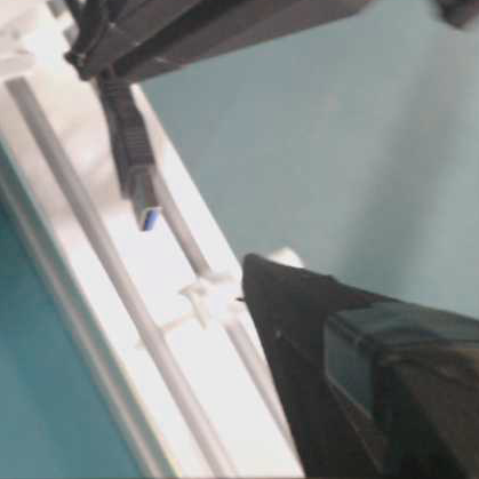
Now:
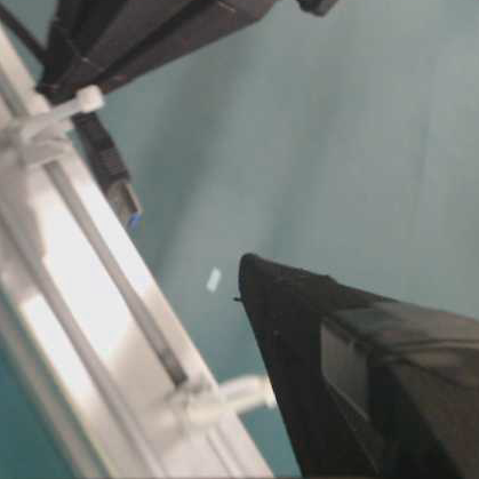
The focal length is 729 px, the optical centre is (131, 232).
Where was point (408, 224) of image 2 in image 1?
out of view
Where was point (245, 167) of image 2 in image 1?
[446, 279]
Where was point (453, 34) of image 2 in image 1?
out of view
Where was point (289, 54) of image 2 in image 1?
out of view
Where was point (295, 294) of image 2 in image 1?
on the gripper
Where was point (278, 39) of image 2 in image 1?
out of view
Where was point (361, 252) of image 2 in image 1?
out of view
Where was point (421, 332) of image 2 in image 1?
on the gripper
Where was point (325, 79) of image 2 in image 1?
out of view
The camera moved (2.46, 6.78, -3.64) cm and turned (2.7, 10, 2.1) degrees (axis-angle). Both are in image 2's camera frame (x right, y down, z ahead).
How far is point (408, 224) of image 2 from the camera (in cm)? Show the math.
In image 1: out of view, so can't triangulate
Estimated depth ≈ 43.7 cm
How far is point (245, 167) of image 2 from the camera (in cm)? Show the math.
In image 1: (446, 279)
Lens distortion: small
Corrected for the turn = (446, 279) rotated by (-2.7, -10, -2.1) degrees = (307, 301)
Parallax in y = 301 - 167 = 134 px
Pixels from centre = 301 - 232 = 69 px
Depth = (focal length · move down - pixels from centre · move ahead) / parallax = (729 · 6.78 - 69 · (-3.64)) / 134 = (4942.62 - (-251.16)) / 134 = 5193.78 / 134 = 38.8 cm
